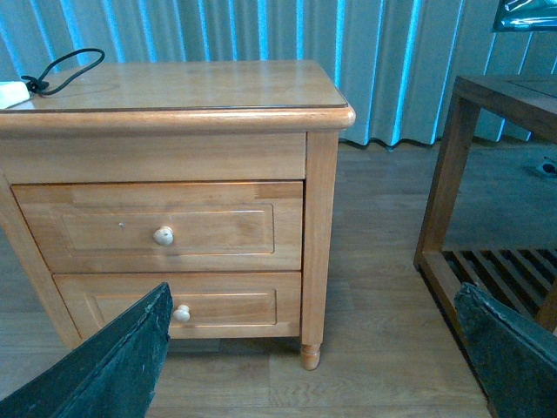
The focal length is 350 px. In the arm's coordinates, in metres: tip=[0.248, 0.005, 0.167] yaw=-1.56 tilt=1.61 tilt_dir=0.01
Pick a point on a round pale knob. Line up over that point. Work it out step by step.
Round pale knob: at (163, 235)
Going straight down, the gripper lands: below the picture
Offset right in the picture ≈ -0.169 m
Offset up in the picture ≈ 0.311 m
Picture right, in the arm's axes = (cos(yaw), sin(yaw)) = (cos(-1.56), sin(-1.56)) = (0.011, -1.000)
Picture up, in the arm's axes = (-sin(yaw), cos(yaw)) = (1.000, 0.011)
Move = offset right × picture right + offset up × picture up = -0.169 × (0.011, -1.000) + 0.311 × (1.000, 0.011) = (0.309, 0.172) m
New position = tip + move = (0.248, 0.005) + (0.309, 0.172) = (0.557, 0.177) m
Distance to move = √(0.309² + 0.172²) = 0.354 m
Lined up before moving (within 0.02 m)? 0.354 ≥ 0.02, so no
